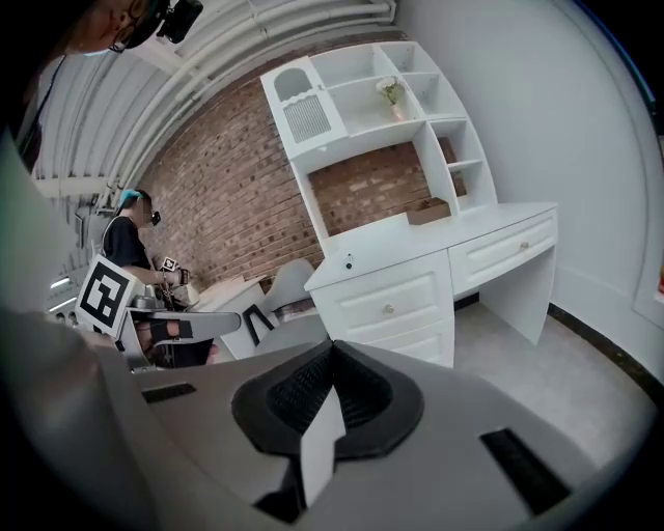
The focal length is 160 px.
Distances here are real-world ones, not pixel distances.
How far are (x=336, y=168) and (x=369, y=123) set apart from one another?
0.357m

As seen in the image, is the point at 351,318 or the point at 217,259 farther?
the point at 217,259

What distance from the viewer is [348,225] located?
1016 mm

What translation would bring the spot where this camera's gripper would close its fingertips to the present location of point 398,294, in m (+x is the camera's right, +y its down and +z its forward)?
(0.184, 0.027, 0.296)

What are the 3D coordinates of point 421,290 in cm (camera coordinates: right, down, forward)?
(24.2, 7.3, 39.3)

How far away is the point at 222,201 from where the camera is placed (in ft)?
3.500

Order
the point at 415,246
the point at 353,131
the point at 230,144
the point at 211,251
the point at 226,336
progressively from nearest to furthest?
the point at 415,246
the point at 226,336
the point at 353,131
the point at 230,144
the point at 211,251

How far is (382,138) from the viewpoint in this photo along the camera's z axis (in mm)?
687

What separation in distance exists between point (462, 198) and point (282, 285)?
131.5 centimetres

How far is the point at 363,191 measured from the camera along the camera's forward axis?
94.7 centimetres

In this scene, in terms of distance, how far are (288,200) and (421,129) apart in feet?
3.025

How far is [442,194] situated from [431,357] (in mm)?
796

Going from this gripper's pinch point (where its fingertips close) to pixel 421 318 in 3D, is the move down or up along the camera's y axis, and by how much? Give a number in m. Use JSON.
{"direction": "down", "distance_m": 0.108}

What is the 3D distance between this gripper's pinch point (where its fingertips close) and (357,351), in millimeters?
28

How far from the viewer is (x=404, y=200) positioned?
928mm

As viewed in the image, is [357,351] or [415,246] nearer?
[357,351]

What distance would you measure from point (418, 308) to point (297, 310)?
3.265ft

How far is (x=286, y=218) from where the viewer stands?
41.57 inches

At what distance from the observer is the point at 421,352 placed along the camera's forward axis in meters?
0.442

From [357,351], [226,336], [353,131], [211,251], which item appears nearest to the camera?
[357,351]

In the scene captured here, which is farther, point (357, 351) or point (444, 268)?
point (444, 268)

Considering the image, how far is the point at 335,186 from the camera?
0.958m

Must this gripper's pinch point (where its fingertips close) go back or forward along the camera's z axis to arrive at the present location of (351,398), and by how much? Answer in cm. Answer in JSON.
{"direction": "back", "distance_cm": 2.7}

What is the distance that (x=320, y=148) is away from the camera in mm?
640

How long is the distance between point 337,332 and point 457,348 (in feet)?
2.823

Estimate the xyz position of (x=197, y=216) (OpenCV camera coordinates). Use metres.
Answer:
(-1.227, -0.437, 1.123)

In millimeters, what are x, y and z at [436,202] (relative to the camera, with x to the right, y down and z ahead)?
(554, -333, 724)
